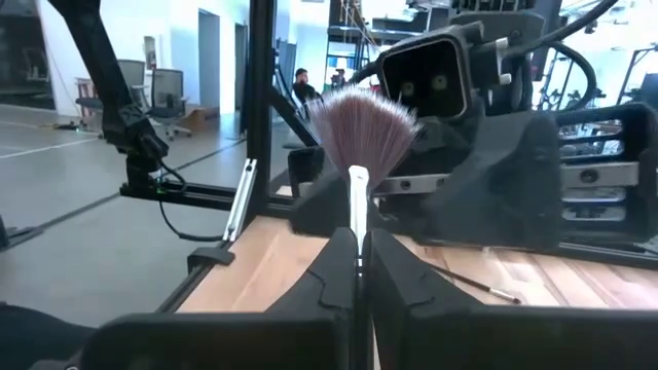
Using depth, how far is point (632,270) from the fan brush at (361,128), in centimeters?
My estimate is 66.8 cm.
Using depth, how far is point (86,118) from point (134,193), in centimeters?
My estimate is 489.3 cm.
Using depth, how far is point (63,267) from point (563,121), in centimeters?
My estimate is 226.1 cm.
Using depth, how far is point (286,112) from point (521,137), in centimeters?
My estimate is 46.3 cm.
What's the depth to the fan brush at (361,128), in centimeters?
Approximately 12.7 cm.
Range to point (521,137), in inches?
Its depth is about 5.5 in.
